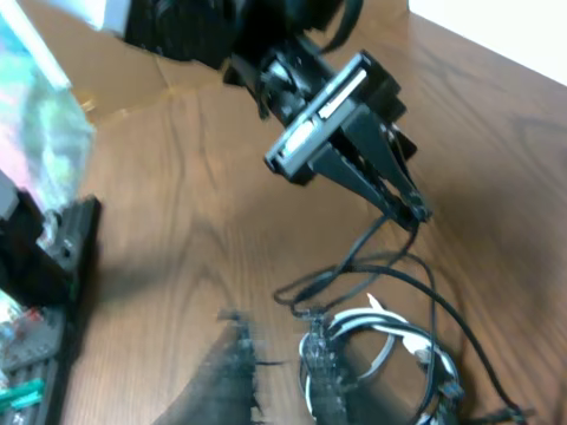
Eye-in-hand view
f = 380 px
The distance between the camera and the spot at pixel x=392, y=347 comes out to 0.354m.
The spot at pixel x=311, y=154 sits 0.255m from the camera.
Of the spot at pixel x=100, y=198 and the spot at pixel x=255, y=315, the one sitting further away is the spot at pixel x=100, y=198.
